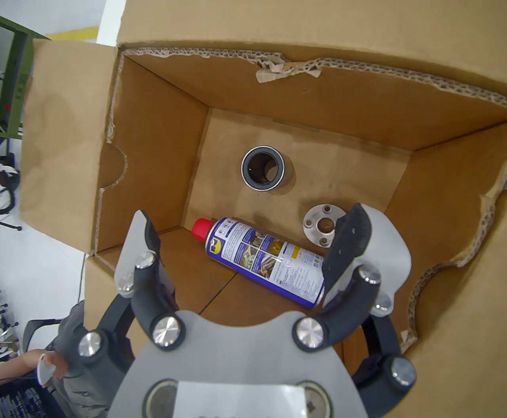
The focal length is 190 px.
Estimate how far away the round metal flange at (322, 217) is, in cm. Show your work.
Actual size: about 5.5 cm
Edge pixels: (311, 242), (329, 204)
Size in pixels = sqrt((329 - 311)^2 + (242 - 204)^2) = 42 px
Depth = focal length * actual size / size in pixels = 190 * 5.5 / 42 = 24.9 cm
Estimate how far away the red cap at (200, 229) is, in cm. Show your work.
Actual size: about 3.0 cm
Edge pixels: (196, 237), (206, 219)
Size in pixels = sqrt((206 - 196)^2 + (237 - 219)^2) = 21 px
Depth = focal length * actual size / size in pixels = 190 * 3.0 / 21 = 27.1 cm
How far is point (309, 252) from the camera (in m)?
0.245
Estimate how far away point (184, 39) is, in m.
0.134
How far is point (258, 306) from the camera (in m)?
0.215
